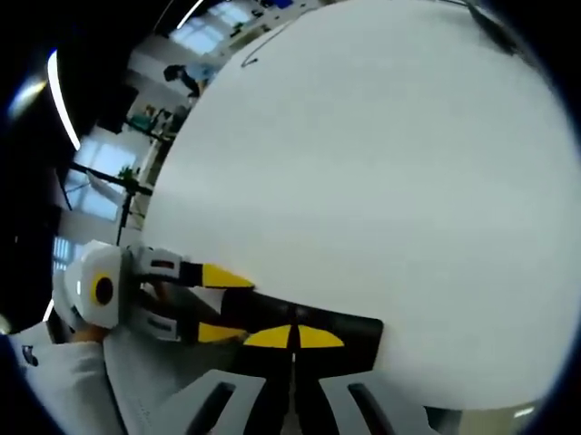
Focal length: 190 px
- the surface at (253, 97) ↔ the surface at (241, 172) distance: 19.4 cm
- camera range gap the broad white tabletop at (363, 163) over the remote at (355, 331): 3.9 cm
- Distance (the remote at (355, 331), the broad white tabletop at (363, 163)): 12.6 cm
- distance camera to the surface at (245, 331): 14.9 cm
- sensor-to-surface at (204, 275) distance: 15.0 cm
